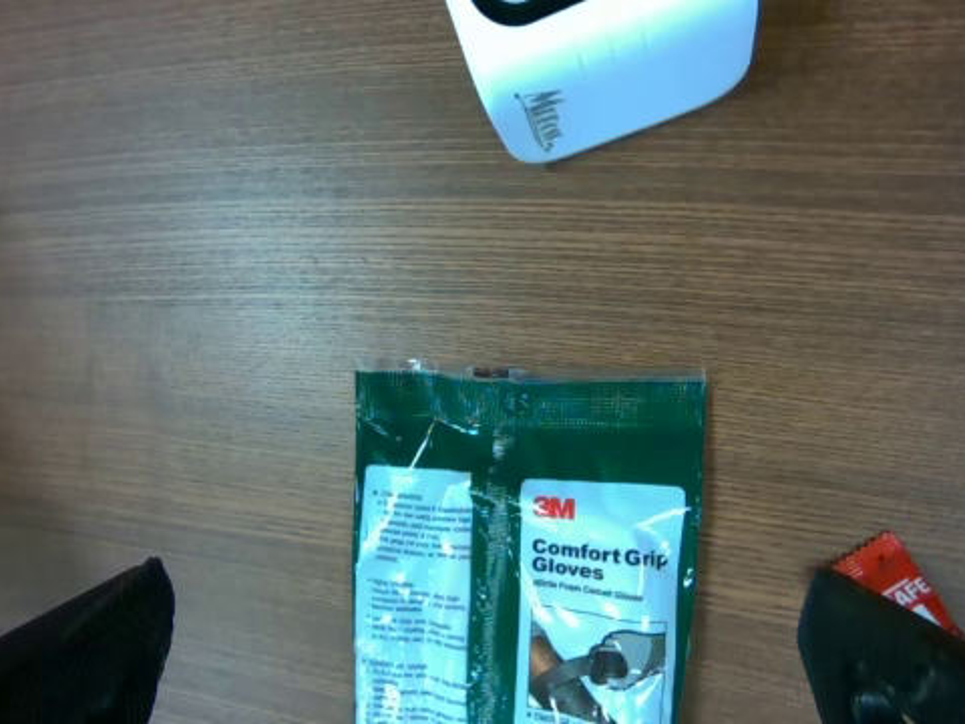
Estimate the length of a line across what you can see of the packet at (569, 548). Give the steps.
Physical span ≈ 13.6 cm
Endpoints: (354, 545), (696, 550)
Span in pixels = √((696 − 354)² + (550 − 545)²) = 342 px
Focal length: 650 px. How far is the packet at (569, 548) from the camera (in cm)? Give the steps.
Depth = focal length × physical span ÷ span in pixels = 650 × 13.6 ÷ 342 = 25.8 cm
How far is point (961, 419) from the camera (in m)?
0.222
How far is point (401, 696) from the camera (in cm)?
26.4
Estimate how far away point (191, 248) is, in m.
0.302
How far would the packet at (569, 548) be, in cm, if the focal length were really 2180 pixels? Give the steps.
Depth = focal length × physical span ÷ span in pixels = 2180 × 13.6 ÷ 342 = 86.7 cm
